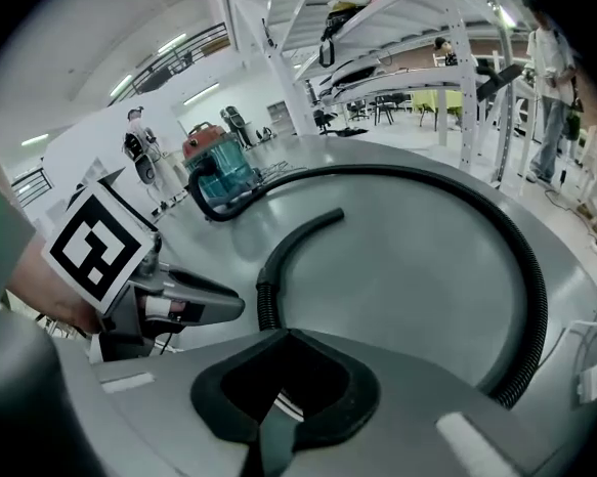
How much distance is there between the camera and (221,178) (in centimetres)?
68.6

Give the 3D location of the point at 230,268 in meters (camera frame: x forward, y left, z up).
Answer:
(0.445, 0.207, -0.091)

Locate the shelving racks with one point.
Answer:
[374,82]

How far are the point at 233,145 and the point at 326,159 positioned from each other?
533mm

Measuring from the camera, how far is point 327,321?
9.78 inches

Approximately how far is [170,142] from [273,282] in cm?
355.2

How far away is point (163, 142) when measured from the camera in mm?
2105

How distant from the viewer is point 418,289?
0.753 ft

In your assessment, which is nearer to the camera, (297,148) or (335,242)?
(335,242)

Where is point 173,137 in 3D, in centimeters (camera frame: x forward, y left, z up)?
(216.3, 229.0, 195.2)

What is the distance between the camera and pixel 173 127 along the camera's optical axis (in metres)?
2.081

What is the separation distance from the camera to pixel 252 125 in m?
4.210

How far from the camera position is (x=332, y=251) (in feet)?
1.189

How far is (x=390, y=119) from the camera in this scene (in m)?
2.709

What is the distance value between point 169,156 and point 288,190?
2.747 m

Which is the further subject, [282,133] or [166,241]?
[282,133]

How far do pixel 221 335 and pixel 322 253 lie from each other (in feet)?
0.991

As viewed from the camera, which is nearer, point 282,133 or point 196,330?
point 196,330
